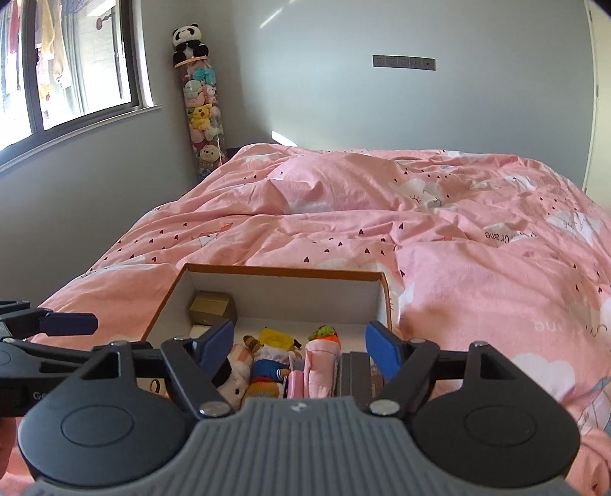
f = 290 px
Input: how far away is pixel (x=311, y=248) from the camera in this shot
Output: 22.5 inches
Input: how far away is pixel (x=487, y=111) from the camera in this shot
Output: 61.9 inches
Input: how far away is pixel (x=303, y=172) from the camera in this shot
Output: 31.3 inches
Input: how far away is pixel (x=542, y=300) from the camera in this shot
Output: 11.2 inches
